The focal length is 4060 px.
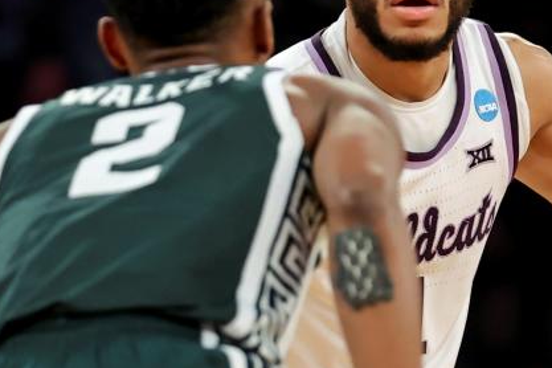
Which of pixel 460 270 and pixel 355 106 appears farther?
pixel 460 270

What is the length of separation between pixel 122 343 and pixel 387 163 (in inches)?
23.9

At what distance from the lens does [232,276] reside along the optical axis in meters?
7.03

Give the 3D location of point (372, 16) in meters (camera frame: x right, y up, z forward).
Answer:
(0.25, 0.43, 10.35)

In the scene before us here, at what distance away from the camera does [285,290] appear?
7249 mm

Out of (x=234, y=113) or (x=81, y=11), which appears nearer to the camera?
(x=234, y=113)

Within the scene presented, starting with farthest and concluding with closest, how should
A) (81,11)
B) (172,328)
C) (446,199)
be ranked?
(81,11), (446,199), (172,328)

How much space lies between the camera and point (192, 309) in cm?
693

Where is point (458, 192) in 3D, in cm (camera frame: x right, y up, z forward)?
(47, -2, 1042)

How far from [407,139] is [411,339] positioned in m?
3.38

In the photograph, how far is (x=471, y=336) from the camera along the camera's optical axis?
78.5ft

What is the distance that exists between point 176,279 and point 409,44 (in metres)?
3.46

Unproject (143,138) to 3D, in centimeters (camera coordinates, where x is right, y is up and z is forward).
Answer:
(-24, 8, 723)

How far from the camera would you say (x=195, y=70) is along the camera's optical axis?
24.4 feet

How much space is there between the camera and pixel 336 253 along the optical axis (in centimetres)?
703

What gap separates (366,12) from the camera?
34.0 feet

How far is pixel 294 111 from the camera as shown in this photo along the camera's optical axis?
7251mm

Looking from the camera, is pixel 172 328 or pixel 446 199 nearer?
pixel 172 328

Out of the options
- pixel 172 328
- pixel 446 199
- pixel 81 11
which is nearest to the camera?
pixel 172 328

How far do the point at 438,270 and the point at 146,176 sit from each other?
11.1 ft

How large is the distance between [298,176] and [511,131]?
3549 mm

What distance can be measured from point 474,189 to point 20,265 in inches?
138

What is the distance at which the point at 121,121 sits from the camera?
7326 mm
